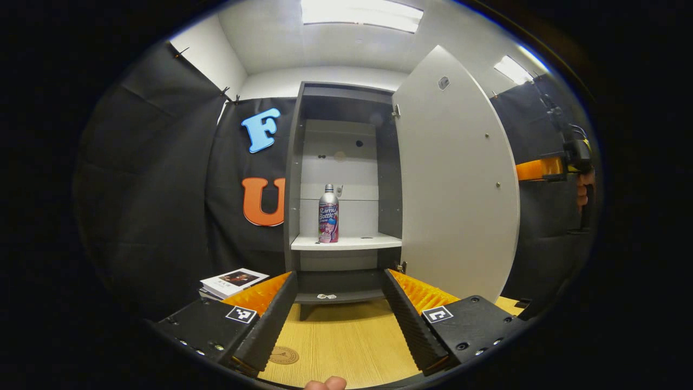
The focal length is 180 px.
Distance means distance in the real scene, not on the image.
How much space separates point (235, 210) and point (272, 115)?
750 mm

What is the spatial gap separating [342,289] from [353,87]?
0.815m

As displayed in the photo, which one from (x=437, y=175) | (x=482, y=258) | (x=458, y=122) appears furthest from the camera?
(x=437, y=175)

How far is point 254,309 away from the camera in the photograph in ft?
0.251

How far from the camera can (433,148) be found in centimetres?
35.8

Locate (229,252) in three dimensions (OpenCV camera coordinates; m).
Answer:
(-0.653, 0.362, 0.780)

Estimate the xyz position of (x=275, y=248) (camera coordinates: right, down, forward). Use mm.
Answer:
(-350, 301, 794)

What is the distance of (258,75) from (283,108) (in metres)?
1.098

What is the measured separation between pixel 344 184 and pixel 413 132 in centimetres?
39.1

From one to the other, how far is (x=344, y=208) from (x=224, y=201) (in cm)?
66.9

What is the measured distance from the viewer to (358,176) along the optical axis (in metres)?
0.751

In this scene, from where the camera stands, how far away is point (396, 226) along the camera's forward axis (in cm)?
56.4

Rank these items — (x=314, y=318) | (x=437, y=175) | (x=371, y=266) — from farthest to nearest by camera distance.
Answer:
(x=371, y=266) > (x=314, y=318) > (x=437, y=175)

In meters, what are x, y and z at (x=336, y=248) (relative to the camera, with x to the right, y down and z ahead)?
(-0.022, 0.156, 0.435)

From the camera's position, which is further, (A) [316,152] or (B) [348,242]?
(A) [316,152]

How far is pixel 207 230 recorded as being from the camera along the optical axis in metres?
0.741

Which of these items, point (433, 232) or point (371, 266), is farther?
point (371, 266)

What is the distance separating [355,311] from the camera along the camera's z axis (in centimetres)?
50.7

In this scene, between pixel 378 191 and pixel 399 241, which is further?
pixel 378 191

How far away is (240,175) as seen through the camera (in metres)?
0.856

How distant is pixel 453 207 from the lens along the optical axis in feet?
0.970

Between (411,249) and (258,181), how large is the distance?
822 mm

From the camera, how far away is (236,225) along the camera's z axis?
2.606ft
